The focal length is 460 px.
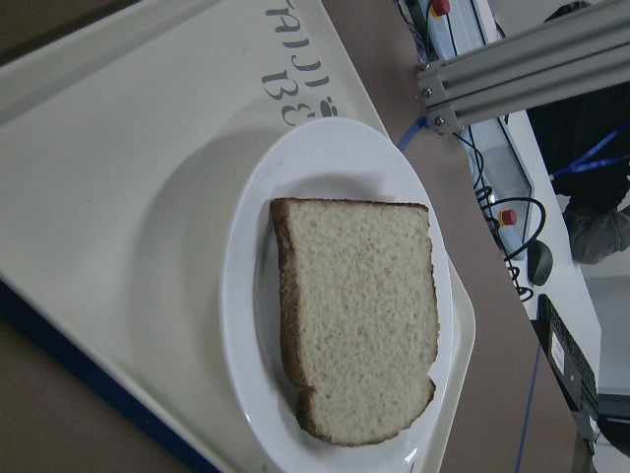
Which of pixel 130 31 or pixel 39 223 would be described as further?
pixel 130 31

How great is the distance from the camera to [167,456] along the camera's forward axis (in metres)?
0.20

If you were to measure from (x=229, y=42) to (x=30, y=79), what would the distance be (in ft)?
0.39

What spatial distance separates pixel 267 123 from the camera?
0.28 meters

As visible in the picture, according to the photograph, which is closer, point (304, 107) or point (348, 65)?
point (304, 107)

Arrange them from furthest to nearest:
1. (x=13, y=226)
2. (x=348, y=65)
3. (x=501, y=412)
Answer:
(x=501, y=412)
(x=348, y=65)
(x=13, y=226)

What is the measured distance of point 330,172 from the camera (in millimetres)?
299

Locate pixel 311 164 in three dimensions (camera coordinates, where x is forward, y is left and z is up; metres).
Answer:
(0.286, 0.002, 0.047)

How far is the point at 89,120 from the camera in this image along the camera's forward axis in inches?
7.59

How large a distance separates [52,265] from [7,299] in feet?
0.06

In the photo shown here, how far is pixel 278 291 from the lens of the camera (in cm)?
25.3

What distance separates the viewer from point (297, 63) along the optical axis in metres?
0.30

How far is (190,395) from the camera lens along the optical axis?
0.21 meters

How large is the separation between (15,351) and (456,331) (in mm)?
366

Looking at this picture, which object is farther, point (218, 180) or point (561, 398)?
point (561, 398)

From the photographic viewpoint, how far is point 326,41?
0.33 metres

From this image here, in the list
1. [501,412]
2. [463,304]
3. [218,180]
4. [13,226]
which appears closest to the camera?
[13,226]

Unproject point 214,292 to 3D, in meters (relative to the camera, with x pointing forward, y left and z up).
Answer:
(0.230, 0.051, -0.027)

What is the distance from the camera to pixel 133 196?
0.20m

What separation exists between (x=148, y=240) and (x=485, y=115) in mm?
333

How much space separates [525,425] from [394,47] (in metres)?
0.47

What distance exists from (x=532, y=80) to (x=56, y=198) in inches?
14.37

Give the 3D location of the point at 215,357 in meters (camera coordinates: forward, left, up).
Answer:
(0.226, 0.049, -0.058)
